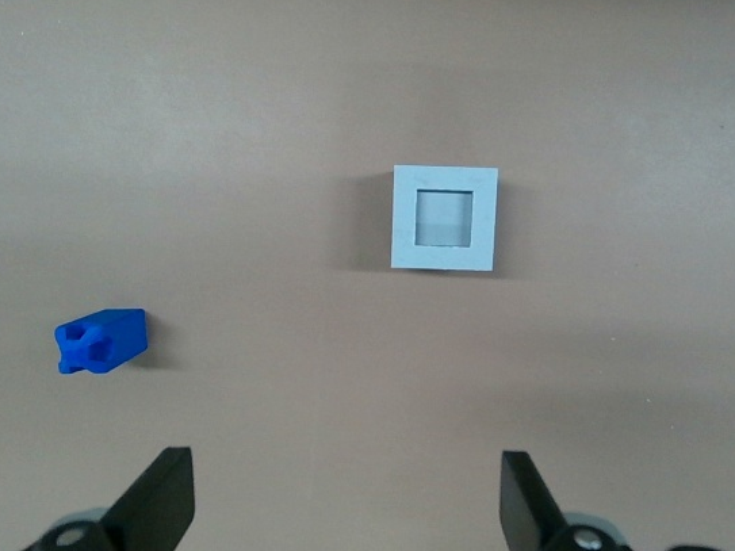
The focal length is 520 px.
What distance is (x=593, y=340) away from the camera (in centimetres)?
55.0

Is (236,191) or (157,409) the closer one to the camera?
(236,191)

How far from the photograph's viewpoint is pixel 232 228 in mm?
551

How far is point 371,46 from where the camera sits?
0.520m

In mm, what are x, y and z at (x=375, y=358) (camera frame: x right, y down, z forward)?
(9, 89, 563)

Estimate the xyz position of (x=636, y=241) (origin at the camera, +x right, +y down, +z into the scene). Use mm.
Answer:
(283, -36, 533)

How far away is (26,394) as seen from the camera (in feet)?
1.925

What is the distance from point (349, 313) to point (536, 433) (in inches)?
9.64

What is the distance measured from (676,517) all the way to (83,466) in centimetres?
67.0

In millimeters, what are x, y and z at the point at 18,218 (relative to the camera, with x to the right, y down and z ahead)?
(-368, -60, 560)

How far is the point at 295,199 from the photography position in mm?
544

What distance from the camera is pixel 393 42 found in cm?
51.9

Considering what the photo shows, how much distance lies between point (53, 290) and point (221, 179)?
220 millimetres

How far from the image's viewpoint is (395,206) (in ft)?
1.520

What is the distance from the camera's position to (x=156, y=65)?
53.3 centimetres

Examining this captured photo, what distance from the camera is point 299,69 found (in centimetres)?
52.6

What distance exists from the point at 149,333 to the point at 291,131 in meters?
0.265

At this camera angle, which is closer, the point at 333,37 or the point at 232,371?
the point at 333,37

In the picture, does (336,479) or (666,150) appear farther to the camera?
(336,479)

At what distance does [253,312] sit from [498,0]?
405mm

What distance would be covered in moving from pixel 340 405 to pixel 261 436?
0.310ft
